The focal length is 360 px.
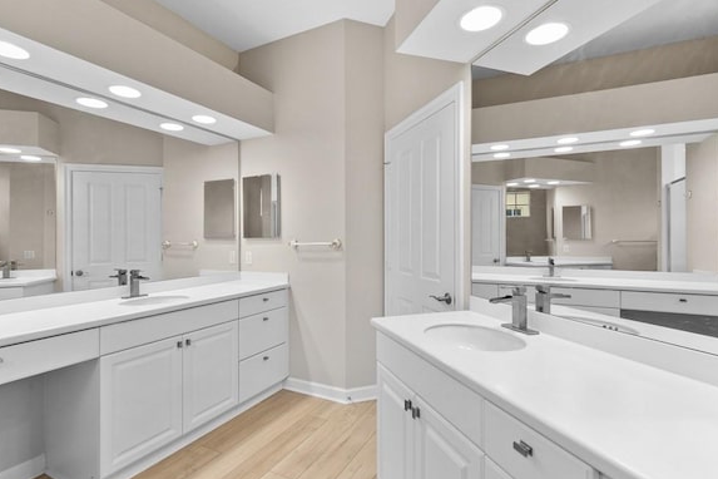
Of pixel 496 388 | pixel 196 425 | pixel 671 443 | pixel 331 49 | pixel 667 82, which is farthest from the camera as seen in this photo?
pixel 331 49

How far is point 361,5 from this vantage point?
2.61 m

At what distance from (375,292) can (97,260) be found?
6.13 ft

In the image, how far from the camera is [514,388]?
3.00ft

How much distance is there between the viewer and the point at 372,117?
2.84m

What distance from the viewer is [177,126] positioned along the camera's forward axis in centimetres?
262

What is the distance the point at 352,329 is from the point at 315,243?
0.73 meters

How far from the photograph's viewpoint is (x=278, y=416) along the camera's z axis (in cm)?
253

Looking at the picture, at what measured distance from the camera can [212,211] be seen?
303 cm

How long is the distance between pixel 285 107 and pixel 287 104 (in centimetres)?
3

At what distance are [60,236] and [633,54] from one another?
2.65m

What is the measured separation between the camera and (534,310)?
4.94 ft

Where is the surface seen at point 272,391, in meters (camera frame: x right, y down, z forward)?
(-0.70, 1.23, 2.88)

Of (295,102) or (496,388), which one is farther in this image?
(295,102)

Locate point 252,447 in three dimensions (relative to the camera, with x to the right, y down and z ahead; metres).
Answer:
(-0.65, 1.25, 2.16)

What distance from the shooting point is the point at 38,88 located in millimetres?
1833

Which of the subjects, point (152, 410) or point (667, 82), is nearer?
point (667, 82)

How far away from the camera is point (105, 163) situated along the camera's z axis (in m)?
2.13

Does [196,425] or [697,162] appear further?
[196,425]

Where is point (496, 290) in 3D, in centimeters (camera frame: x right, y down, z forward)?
(66, 24, 174)

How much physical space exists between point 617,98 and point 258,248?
8.60 ft

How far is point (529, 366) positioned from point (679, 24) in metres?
1.08

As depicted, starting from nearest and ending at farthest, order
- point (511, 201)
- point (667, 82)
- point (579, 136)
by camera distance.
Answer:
point (667, 82), point (579, 136), point (511, 201)
